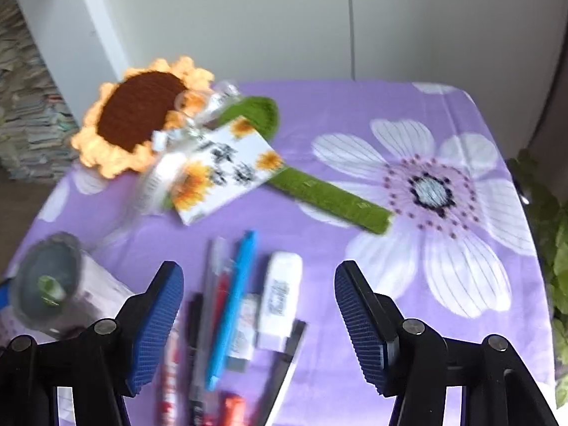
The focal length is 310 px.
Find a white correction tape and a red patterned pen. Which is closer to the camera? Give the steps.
White correction tape: pixel (281, 294), depth ≈ 21.6 cm
Red patterned pen: pixel (168, 384), depth ≈ 18.5 cm
Comparison: 18.5 < 21.6
Closer: red patterned pen
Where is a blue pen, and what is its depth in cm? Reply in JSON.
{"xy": [231, 309], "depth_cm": 21.9}
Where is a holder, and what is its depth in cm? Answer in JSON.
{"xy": [51, 284], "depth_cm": 13.8}
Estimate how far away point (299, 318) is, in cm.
21.8
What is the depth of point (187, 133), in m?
0.314
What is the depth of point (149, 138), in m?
0.343
